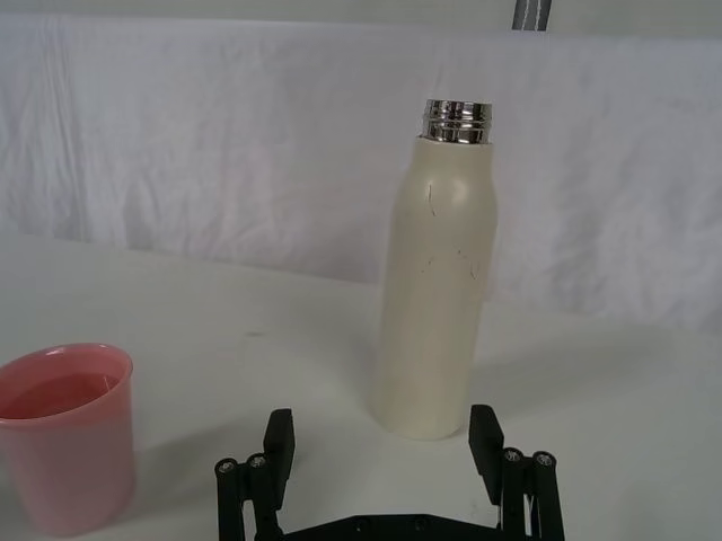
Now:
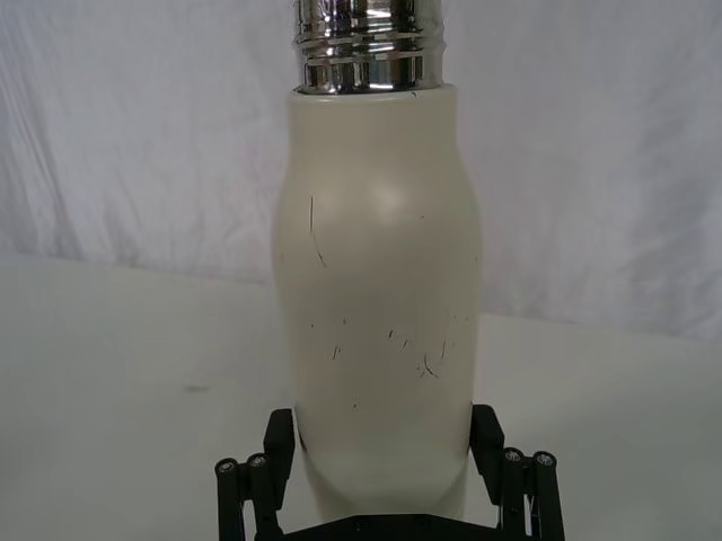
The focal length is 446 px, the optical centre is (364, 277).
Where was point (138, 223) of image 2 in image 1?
[157, 218]
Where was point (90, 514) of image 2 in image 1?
[209, 401]
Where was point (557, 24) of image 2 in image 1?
[510, 99]
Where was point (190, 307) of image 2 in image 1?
[223, 283]
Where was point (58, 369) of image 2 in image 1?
[131, 321]
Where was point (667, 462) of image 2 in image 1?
[574, 375]
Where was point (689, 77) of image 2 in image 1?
[590, 143]
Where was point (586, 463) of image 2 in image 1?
[527, 376]
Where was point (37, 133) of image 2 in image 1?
[71, 133]
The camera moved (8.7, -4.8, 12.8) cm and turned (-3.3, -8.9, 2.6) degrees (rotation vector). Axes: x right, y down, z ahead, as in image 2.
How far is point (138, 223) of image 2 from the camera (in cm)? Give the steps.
In image 1: (157, 218)
Lens distortion: small
Without the rotation = (157, 218) rotated by (3.3, 8.9, -2.6) degrees = (232, 203)
Disparity in x = 232 − 138 = 94 px
Pixels from centre = 232 − 364 = -132 px
Depth = (focal length × move right − pixels from centre × move ahead) / disparity = (446 × 8.7 − (-132) × 12.8) / 94 = (3880.2 − (-1689.6)) / 94 = 5569.8 / 94 = 59.3 cm
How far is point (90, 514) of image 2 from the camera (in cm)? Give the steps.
In image 1: (209, 401)
Lens distortion: small
Without the rotation = (209, 401) rotated by (3.3, 8.9, -2.6) degrees = (290, 374)
Disparity in x = 290 − 90 = 200 px
Pixels from centre = 290 − 364 = -74 px
Depth = (focal length × move right − pixels from centre × move ahead) / disparity = (446 × 8.7 − (-74) × 12.8) / 200 = (3880.2 − (-947.2)) / 200 = 4827.4 / 200 = 24.1 cm
